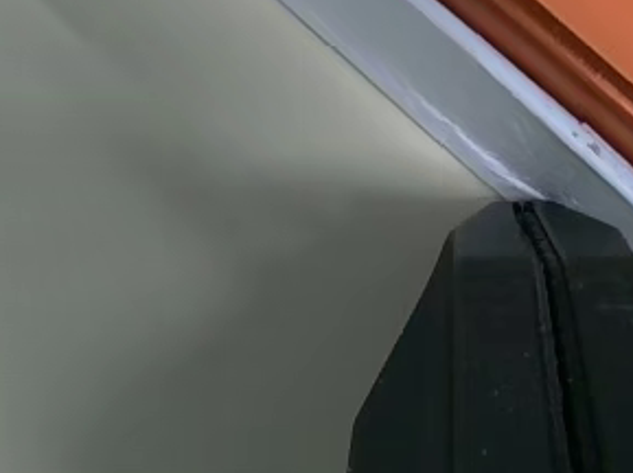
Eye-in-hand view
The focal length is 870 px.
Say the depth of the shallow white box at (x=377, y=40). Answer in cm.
9cm.

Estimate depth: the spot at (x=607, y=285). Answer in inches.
3in.

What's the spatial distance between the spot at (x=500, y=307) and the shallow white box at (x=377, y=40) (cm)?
4cm.

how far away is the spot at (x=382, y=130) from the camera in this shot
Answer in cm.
10cm.

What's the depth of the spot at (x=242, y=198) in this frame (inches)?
4in.

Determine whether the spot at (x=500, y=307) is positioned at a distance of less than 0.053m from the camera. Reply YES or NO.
NO.

